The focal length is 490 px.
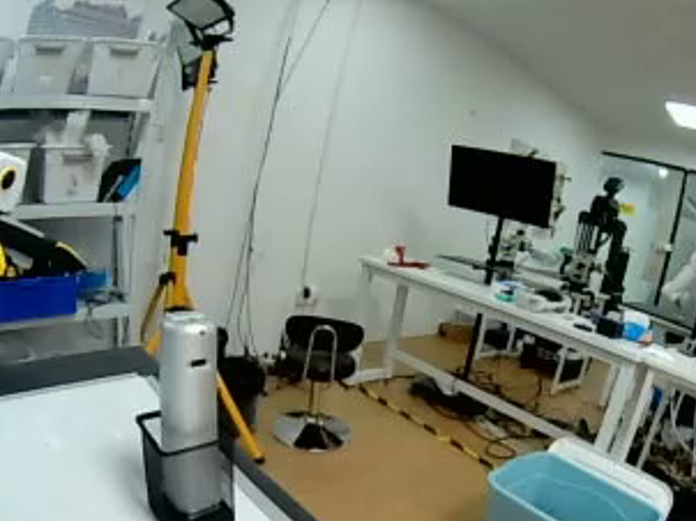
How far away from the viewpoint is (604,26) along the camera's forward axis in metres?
2.842

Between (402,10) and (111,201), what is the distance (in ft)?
7.948

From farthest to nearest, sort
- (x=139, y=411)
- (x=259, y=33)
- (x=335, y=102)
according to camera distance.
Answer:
(x=335, y=102) > (x=259, y=33) > (x=139, y=411)

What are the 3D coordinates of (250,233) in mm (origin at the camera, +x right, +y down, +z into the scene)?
(-571, -169, 2813)

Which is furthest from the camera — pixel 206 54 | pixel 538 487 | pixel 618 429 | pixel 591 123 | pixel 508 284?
pixel 591 123

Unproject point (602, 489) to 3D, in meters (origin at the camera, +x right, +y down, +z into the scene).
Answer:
(0.839, 0.737, 1.314)

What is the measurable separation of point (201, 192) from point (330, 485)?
1.660 m

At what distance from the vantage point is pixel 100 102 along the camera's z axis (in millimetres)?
1684

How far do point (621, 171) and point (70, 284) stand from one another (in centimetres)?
575.7

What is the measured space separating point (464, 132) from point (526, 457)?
296.2 centimetres

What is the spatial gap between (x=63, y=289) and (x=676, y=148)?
5.952 metres

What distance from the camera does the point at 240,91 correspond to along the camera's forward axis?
261.1cm

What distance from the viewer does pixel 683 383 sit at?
1.331 meters

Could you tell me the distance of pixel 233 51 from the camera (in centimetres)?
253.3

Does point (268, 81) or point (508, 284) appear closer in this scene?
point (508, 284)

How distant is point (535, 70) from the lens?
4232 millimetres

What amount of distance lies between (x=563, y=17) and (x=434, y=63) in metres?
1.022

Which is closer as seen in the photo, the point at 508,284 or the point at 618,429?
the point at 618,429

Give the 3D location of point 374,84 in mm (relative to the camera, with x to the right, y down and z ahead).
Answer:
(137, -1220, 3195)

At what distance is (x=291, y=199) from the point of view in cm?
295.9

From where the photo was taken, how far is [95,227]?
2140 mm

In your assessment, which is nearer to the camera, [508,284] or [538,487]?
[538,487]

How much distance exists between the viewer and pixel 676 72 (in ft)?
9.918
